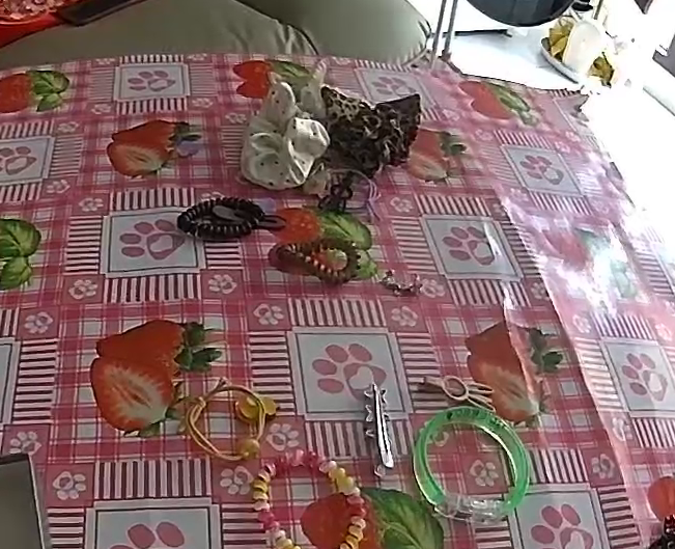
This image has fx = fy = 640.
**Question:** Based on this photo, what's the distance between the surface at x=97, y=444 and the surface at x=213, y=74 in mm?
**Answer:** 441 millimeters.

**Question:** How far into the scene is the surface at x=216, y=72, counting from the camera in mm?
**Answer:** 659 millimeters.

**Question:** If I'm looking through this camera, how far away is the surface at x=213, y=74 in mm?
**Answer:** 656 millimeters.

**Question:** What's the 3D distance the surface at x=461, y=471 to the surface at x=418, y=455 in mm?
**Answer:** 31 millimeters.

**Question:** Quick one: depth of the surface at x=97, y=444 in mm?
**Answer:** 350 millimeters.

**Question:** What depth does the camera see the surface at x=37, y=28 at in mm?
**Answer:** 904 millimeters.

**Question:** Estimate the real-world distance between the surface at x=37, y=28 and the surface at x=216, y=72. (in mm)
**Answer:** 452 millimeters.

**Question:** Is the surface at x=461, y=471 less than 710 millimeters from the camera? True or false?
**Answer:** True.

